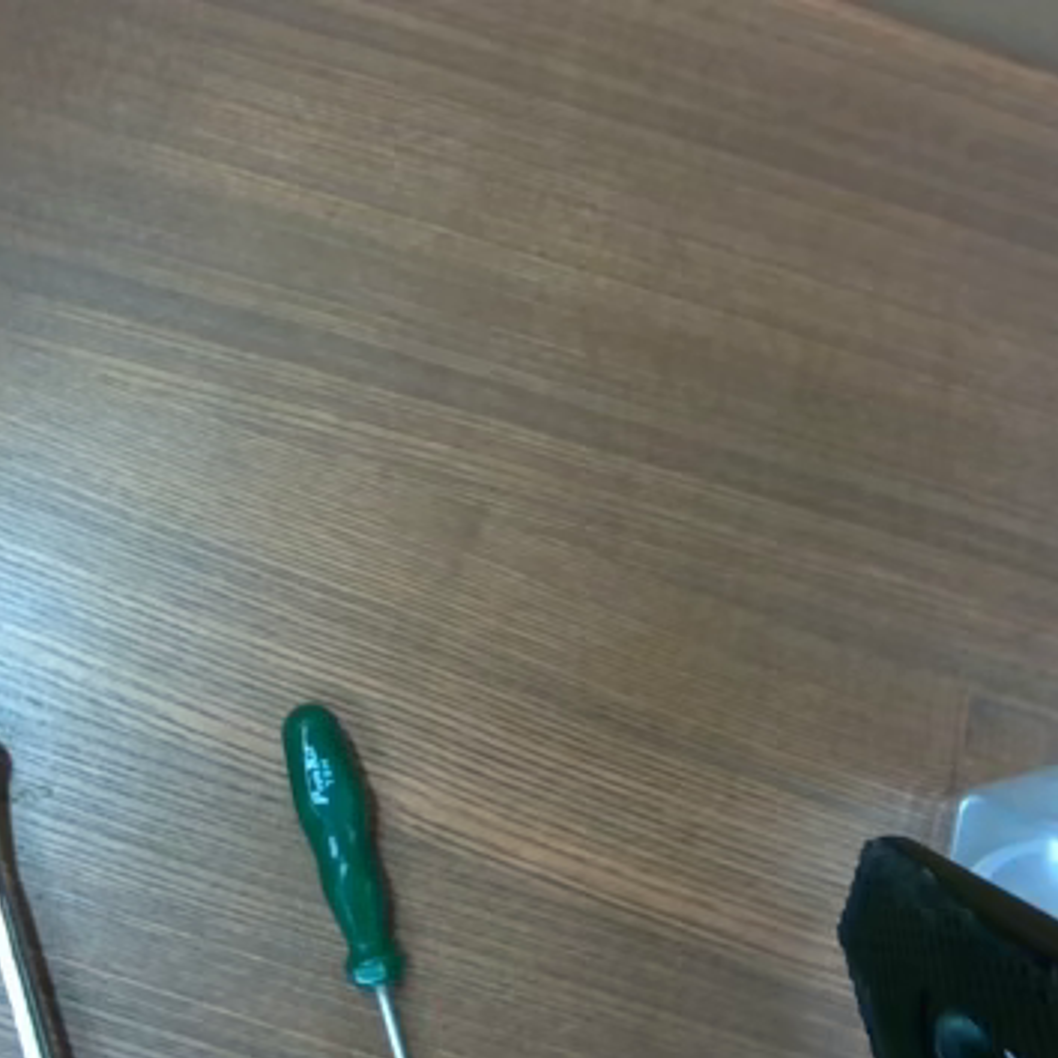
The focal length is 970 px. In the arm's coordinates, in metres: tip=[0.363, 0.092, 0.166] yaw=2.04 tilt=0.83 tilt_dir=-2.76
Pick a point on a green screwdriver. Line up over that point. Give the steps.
Green screwdriver: pixel (324, 772)
Where the gripper would land: (333, 905)
Error right in the image ≈ -0.004 m
Error up in the image ≈ 0.032 m
Image right, in the arm's axes = (cos(yaw), sin(yaw)) = (cos(2.04), sin(2.04)) = (-0.452, 0.892)
Image up, in the arm's axes = (-sin(yaw), cos(yaw)) = (-0.892, -0.452)
Move = error right * image right + error up * image up = -0.004 * (-0.452, 0.892) + 0.032 * (-0.892, -0.452) = (-0.027, -0.018) m
Target = tip + move = (0.363, 0.092) + (-0.027, -0.018) = (0.336, 0.074) m
Length of the move = sqrt((-0.027)^2 + (-0.018)^2) = 0.032 m
Lined up to begin with (within 0.02 m)? 0.032 >= 0.02, so no
